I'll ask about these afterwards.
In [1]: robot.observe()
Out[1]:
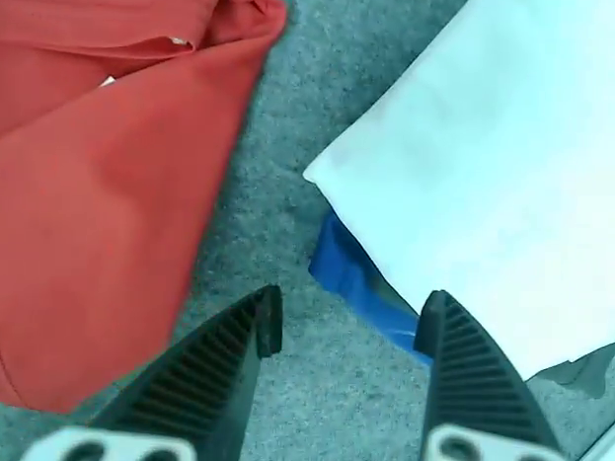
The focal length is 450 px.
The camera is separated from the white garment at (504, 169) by seven inches.
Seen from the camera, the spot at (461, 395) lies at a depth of three inches.
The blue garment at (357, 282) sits nine inches from the camera.
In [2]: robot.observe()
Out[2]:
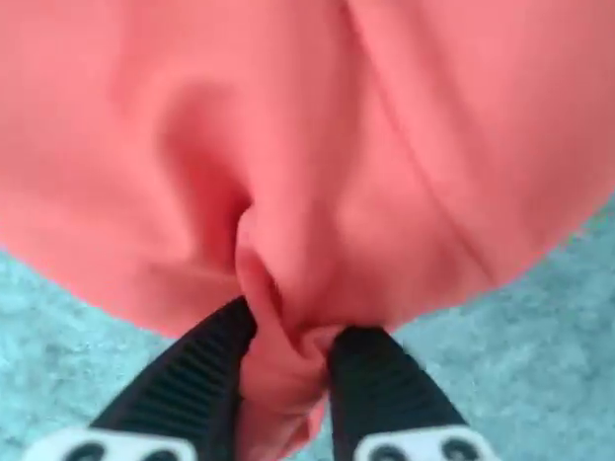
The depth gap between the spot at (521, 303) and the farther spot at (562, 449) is one inch.
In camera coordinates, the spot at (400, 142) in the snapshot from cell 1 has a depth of seven inches.
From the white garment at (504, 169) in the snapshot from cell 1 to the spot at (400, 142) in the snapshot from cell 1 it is two inches.
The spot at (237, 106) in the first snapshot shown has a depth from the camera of nine inches.
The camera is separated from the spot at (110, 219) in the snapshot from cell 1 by nine inches.
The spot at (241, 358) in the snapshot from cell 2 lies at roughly four inches from the camera.
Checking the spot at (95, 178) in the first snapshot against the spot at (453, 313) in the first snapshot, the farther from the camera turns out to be the spot at (95, 178) in the first snapshot.
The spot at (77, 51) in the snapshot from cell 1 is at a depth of eight inches.
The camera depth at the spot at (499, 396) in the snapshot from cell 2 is six inches.
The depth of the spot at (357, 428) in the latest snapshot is three inches.
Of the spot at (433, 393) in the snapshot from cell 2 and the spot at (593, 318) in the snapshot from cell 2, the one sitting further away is the spot at (593, 318) in the snapshot from cell 2.
